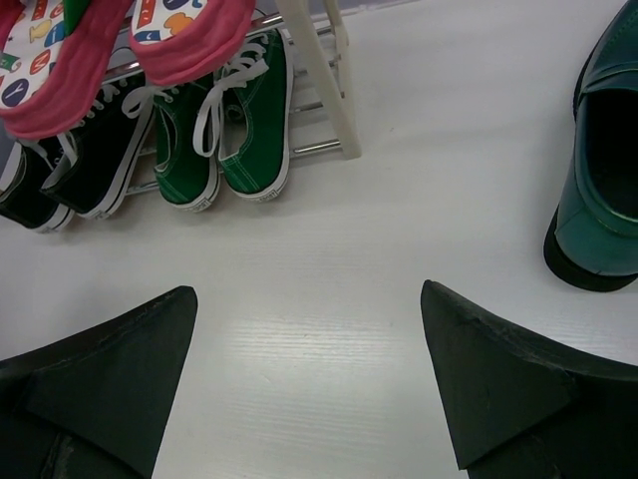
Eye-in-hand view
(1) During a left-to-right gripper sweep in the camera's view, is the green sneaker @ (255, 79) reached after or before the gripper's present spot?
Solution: before
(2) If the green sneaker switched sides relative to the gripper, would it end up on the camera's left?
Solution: no
